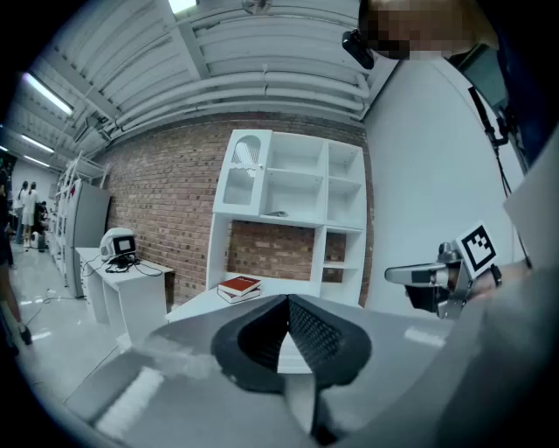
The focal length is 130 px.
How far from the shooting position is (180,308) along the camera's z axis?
46.8 cm

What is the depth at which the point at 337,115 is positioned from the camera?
1188 millimetres

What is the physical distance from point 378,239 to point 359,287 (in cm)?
52.6

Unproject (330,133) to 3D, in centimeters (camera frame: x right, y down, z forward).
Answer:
(49.2, -98.5, 115.8)

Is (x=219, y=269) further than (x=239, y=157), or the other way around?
(x=219, y=269)

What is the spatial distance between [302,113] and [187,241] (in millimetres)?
1763

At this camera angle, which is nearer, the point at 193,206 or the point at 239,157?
the point at 239,157

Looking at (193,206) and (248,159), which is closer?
(248,159)

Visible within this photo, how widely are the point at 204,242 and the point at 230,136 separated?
108.1cm

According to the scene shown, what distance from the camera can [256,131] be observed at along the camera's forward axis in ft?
2.645

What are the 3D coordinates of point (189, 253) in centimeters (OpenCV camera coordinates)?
(-84.2, 22.9, 103.6)

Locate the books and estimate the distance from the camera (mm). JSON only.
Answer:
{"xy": [239, 286], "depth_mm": 712}

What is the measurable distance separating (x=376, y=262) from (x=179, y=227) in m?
1.834

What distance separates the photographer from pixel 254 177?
77.7cm

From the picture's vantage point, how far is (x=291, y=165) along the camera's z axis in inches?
40.94

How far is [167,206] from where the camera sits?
3.489 feet

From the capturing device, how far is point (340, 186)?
0.901 m

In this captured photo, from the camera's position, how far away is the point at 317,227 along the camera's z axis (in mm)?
913
